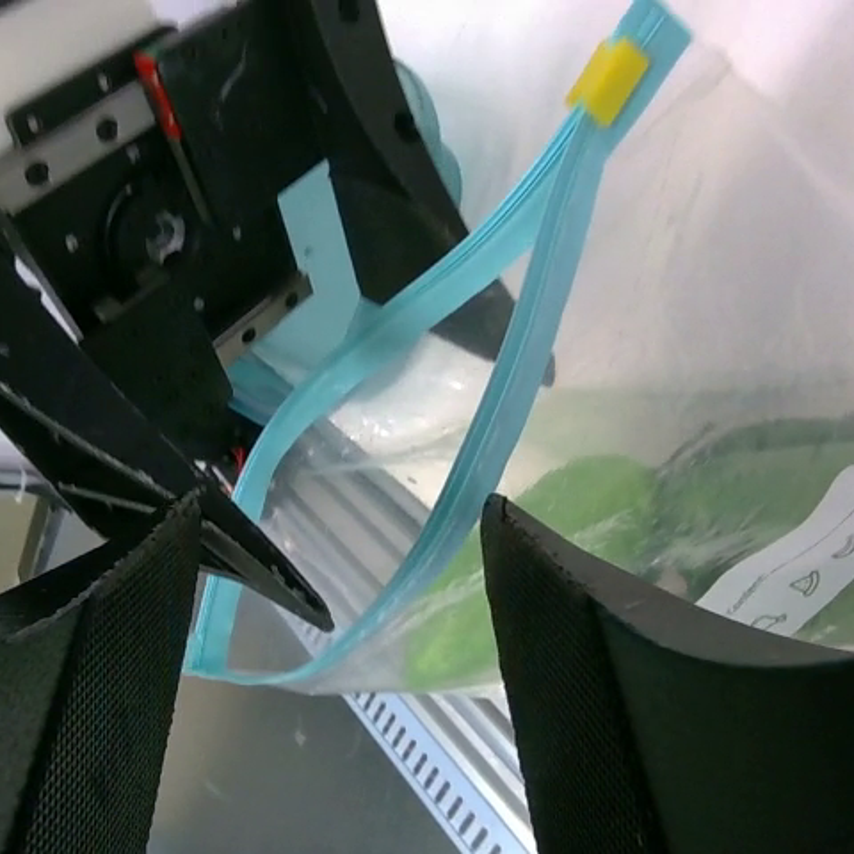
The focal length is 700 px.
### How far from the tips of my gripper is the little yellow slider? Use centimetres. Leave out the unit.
10.6

